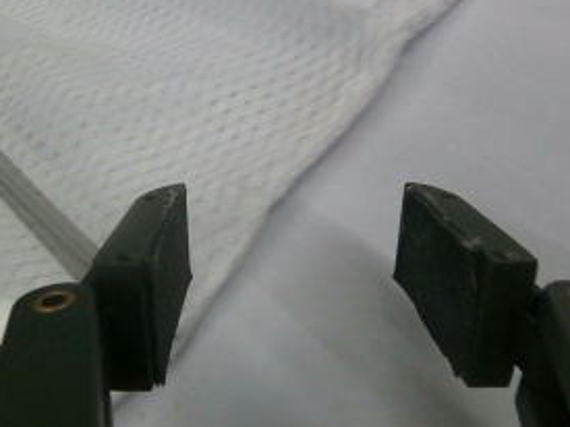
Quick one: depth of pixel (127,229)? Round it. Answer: Around 8 centimeters
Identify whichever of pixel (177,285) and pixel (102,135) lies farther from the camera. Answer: Pixel (102,135)
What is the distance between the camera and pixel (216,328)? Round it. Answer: Around 13 centimeters
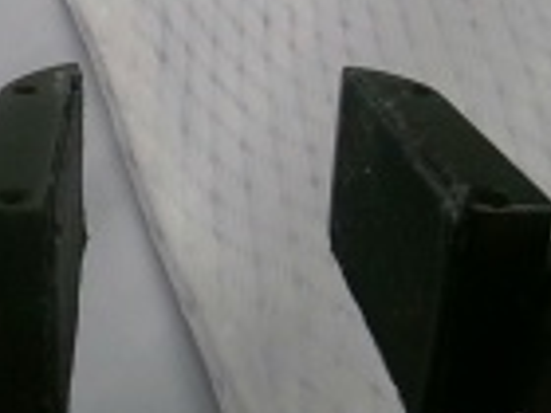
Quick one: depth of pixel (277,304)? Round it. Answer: Around 15 centimeters
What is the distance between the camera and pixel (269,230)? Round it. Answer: Around 15 centimeters
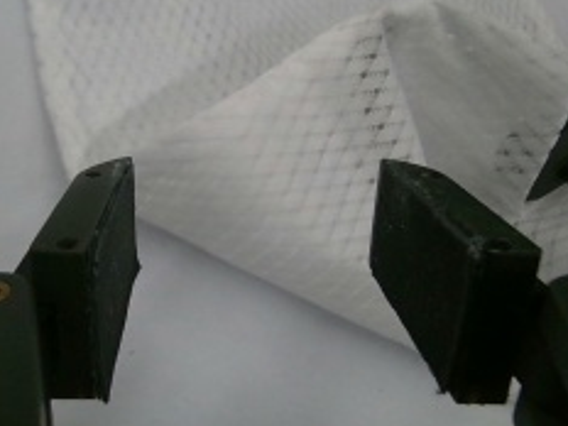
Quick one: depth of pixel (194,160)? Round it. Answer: Around 16 centimeters
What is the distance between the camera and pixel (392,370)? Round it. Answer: Around 19 centimeters
